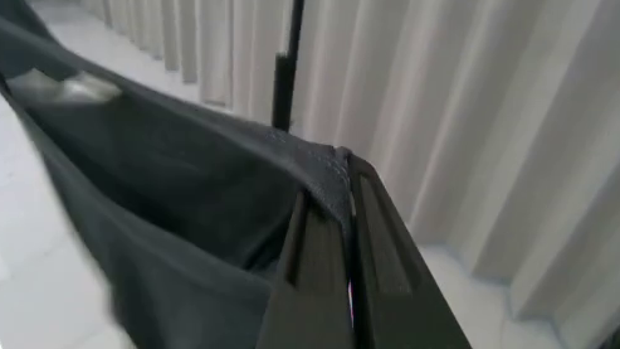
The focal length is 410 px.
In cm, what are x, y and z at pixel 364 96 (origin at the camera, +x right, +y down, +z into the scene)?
(20.1, -29.3, 153.0)

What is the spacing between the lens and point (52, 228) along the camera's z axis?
53.44 inches

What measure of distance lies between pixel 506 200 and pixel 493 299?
357mm

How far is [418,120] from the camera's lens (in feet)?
4.576

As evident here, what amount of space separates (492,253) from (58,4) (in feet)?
11.870

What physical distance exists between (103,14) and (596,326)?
3367 millimetres

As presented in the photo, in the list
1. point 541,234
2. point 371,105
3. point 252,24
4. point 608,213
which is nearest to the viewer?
point 608,213

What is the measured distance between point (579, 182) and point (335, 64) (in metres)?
0.916

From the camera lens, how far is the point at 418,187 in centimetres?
151.2

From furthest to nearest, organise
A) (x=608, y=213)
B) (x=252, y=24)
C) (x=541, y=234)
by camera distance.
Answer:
1. (x=252, y=24)
2. (x=541, y=234)
3. (x=608, y=213)

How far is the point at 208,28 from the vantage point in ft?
6.617

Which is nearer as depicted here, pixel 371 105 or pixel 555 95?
pixel 555 95

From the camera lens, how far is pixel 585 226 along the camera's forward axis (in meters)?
1.085

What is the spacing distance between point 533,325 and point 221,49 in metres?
1.778

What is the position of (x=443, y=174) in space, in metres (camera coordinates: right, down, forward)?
(0.444, 0.000, 1.368)

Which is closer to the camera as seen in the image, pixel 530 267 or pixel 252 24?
pixel 530 267

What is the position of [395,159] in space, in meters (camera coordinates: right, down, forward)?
(0.314, -0.056, 1.512)

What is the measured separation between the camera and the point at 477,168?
1.320m

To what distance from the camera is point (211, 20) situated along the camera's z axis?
6.537 ft

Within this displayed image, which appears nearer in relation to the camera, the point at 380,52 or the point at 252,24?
the point at 380,52

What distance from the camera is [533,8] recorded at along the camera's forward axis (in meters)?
1.038

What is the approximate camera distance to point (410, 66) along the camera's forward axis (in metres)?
1.351

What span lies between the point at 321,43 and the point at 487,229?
0.913 meters
